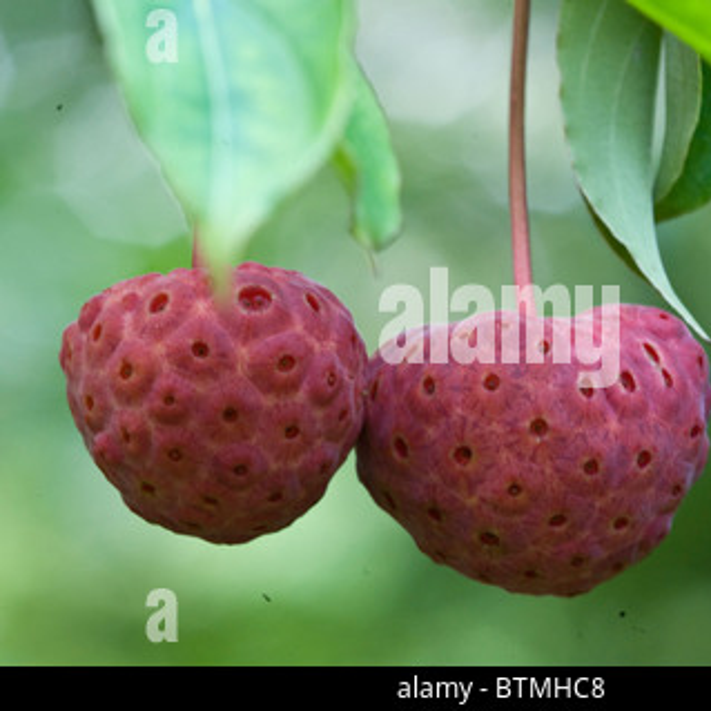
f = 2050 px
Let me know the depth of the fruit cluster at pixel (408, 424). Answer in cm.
14.8

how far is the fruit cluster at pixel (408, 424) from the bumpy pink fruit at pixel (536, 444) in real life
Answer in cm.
1.0

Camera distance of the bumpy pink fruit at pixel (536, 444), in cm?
14.4

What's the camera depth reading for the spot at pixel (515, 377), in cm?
14.5

